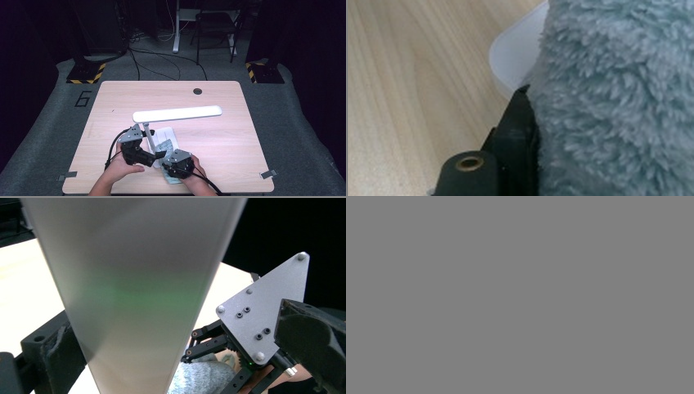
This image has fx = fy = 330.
Input: What's the z-distance of the point at (x=350, y=26) from the camera, in cm?
Output: Around 16.6 cm.
Input: farther from camera: the point at (x=476, y=121) or the point at (x=547, y=62)?
Output: The point at (x=476, y=121) sits farther back.
Input: Tell me which of the point at (x=353, y=123) and the bunched grey-green cloth near (x=642, y=87) sits nearer to the lens.
Output: It's the bunched grey-green cloth near (x=642, y=87).
Input: Find the depth of the point at (x=409, y=174). Report lengths in cm.
Output: It's 12.7 cm away.
Input: Determine whether the point at (x=432, y=146) is positioned at a distance of less than 30 cm from the camera. Yes or no?
Output: Yes
Input: Give the depth of the point at (x=350, y=38) relative to the camera. Report lengths in cm.
Output: 16.2 cm, roughly.
